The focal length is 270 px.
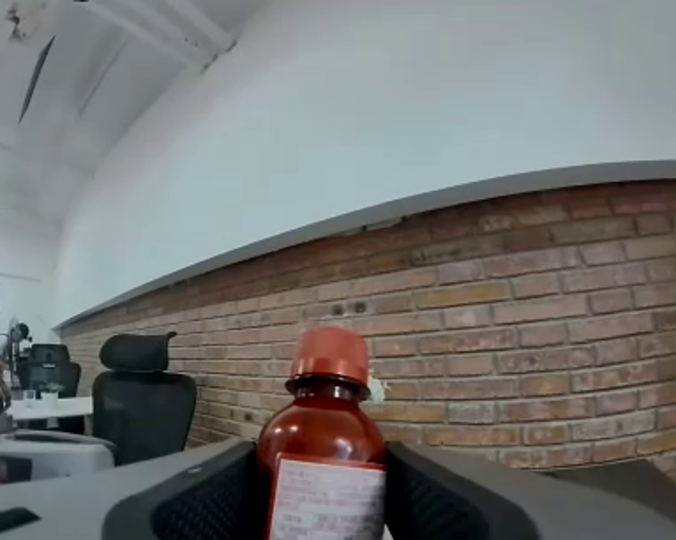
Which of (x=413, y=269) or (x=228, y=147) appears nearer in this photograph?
(x=413, y=269)

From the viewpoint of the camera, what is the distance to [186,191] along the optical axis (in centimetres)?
112.6

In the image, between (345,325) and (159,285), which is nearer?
(345,325)

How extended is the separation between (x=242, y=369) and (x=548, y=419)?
96.8 cm

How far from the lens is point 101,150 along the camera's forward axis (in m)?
2.198

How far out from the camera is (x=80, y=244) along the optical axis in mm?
2132

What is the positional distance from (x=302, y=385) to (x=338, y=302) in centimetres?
71.5

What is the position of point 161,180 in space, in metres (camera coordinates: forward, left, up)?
(1.297, 0.950, 0.519)

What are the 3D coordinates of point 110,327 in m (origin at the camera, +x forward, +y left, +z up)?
(1.629, 1.749, -0.379)

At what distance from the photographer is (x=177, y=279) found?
1.121m

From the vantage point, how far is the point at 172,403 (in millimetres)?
729

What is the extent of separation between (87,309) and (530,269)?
2.752 metres

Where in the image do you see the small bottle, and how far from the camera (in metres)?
[322,519], 0.062 metres

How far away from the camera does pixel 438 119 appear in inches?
25.30

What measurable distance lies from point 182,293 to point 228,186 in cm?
59.7

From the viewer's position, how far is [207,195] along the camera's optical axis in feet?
3.372

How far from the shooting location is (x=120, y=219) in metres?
1.517

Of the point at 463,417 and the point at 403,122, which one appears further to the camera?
the point at 403,122
